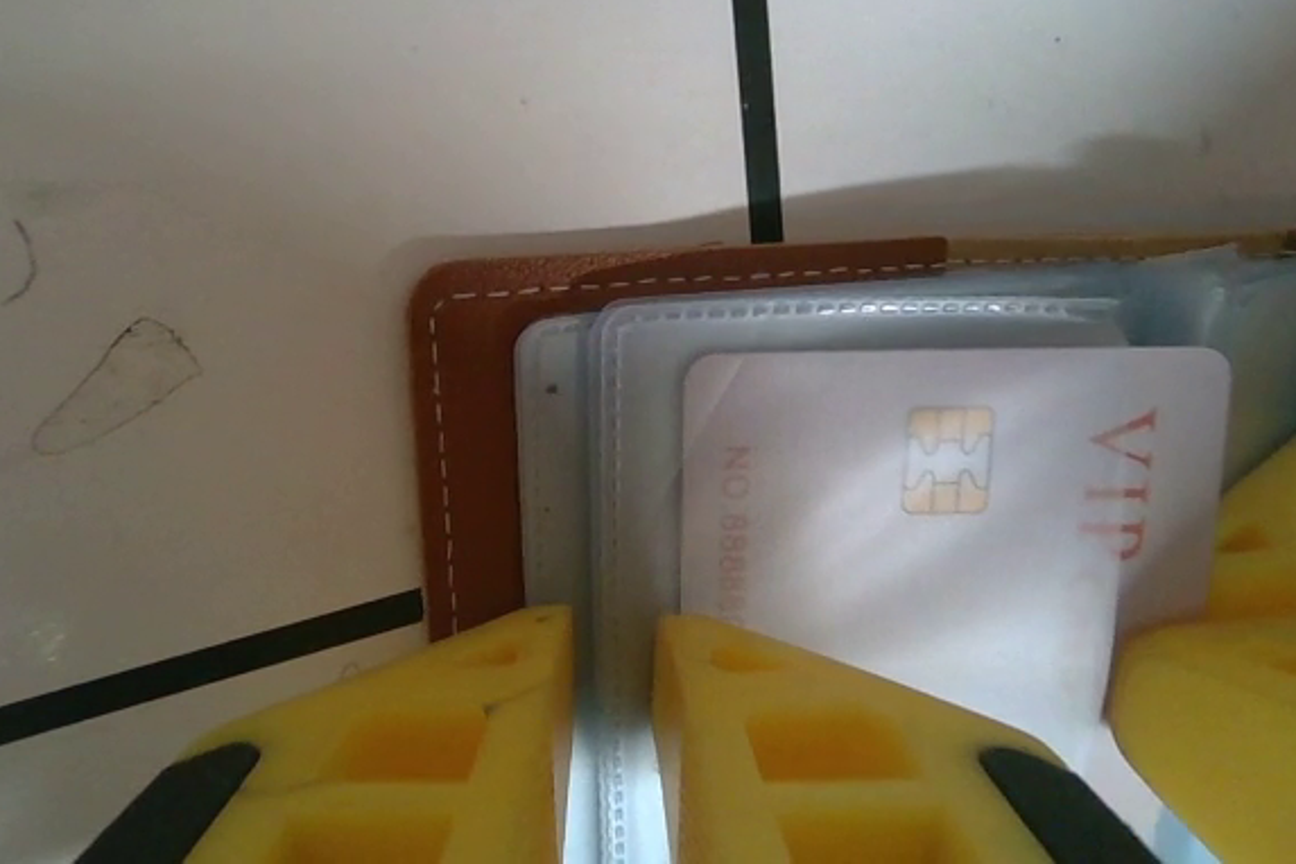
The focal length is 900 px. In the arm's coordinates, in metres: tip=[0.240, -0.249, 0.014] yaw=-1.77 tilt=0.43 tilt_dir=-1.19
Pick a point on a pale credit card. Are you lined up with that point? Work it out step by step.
Pale credit card: pixel (953, 523)
Where the gripper would land: (617, 652)
Offset right in the picture ≈ 0.034 m
Offset up in the picture ≈ 0.012 m
Picture right, in the arm's axes = (cos(yaw), sin(yaw)) = (cos(-1.77), sin(-1.77)) = (-0.198, -0.980)
Picture up, in the arm's axes = (-sin(yaw), cos(yaw)) = (0.980, -0.198)
Move = offset right × picture right + offset up × picture up = 0.034 × (-0.198, -0.980) + 0.012 × (0.980, -0.198) = (0.005, -0.036) m
New position = tip + move = (0.240, -0.249) + (0.005, -0.036) = (0.245, -0.285) m
Distance to move = √(0.005² + (-0.036)²) = 0.036 m
Lined up (within 0.02 m)? 0.036 ≥ 0.02, so no
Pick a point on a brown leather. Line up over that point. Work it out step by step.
Brown leather: pixel (469, 310)
Where the gripper would land: (617, 652)
Offset right in the picture ≈ -0.014 m
Offset up in the picture ≈ 0.037 m
Picture right, in the arm's axes = (cos(yaw), sin(yaw)) = (cos(-1.77), sin(-1.77)) = (-0.198, -0.980)
Picture up, in the arm's axes = (-sin(yaw), cos(yaw)) = (0.980, -0.198)
Move = offset right × picture right + offset up × picture up = -0.014 × (-0.198, -0.980) + 0.037 × (0.980, -0.198) = (0.039, 0.006) m
New position = tip + move = (0.240, -0.249) + (0.039, 0.006) = (0.279, -0.243) m
Distance to move = √(0.039² + 0.006²) = 0.039 m
Lined up already (within 0.02 m)? 0.039 ≥ 0.02, so no
